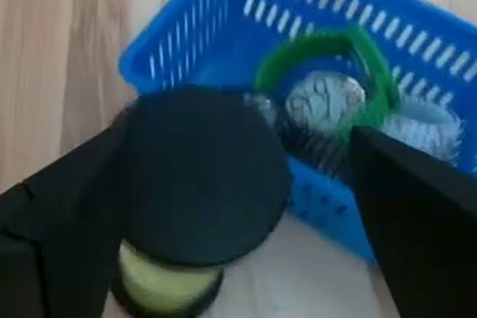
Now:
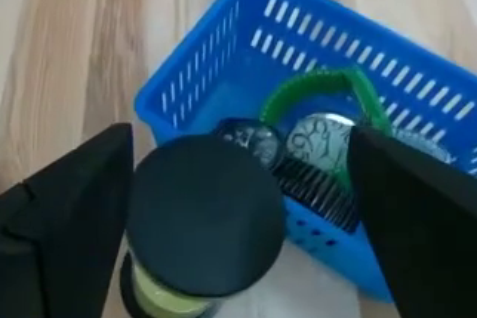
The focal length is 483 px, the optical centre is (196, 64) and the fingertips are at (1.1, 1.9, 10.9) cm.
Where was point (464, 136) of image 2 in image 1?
[474, 98]
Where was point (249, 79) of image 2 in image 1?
[243, 44]
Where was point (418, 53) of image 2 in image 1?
[423, 10]
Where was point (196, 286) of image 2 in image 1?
[191, 256]
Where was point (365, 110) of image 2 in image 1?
[368, 71]
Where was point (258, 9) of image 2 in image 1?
out of view
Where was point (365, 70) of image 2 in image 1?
[367, 30]
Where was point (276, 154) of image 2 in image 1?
[275, 119]
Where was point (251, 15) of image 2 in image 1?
out of view
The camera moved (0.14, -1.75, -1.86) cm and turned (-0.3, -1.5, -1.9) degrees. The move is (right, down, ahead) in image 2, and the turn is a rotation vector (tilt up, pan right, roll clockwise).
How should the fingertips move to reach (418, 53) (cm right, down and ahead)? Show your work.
Same point in image 1: (423, 10)
Lens distortion: small
With the camera's turn undone = (423, 10) rotated by (0.3, 1.5, 1.9) degrees = (441, 15)
Shift in y = 15 - 53 = -38 px
Pixels from centre = 15 - 64 = -49 px
Depth = (focal length × move down - pixels from centre × move ahead) / shift = (483 × (-1.75) - (-49) × (-1.86)) / (-38) = (-845.25 - 91.14) / (-38) = -936.39 / (-38) = 24.6 cm
Right of the camera = (x - centre x) × depth / focal length = (418 - 196) × 24.6 / 483 = 11.3 cm
Down from the camera = (y - centre y) × depth / focal length = (53 - 64) × 24.6 / 483 = -0.6 cm
Offset = (right, down, depth) - fingertips = (11.3, -0.6, 24.6) - (1.1, 1.9, 10.9) = (10.2, -2.5, 13.7) cm
Between the fingers? no
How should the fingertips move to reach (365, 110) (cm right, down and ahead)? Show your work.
Same point in image 1: (368, 71)
Lens distortion: small
With the camera's turn undone = (368, 71) rotated by (0.3, 1.5, 1.9) degrees = (382, 74)
Shift in y = 74 - 110 = -36 px
Pixels from centre = 74 - 64 = 10 px
Depth = (focal length × move down - pixels from centre × move ahead) / shift = (483 × (-1.75) - 10 × (-1.86)) / (-36) = (-845.25 - (-18.6)) / (-36) = -826.65 / (-36) = 23.0 cm
Right of the camera = (x - centre x) × depth / focal length = (365 - 196) × 23.0 / 483 = 8.0 cm
Down from the camera = (y - centre y) × depth / focal length = (110 - 64) × 23.0 / 483 = 2.2 cm
Offset = (right, down, depth) - fingertips = (8.0, 2.2, 23.0) - (1.1, 1.9, 10.9) = (6.9, 0.3, 12.1) cm
Between the fingers? no
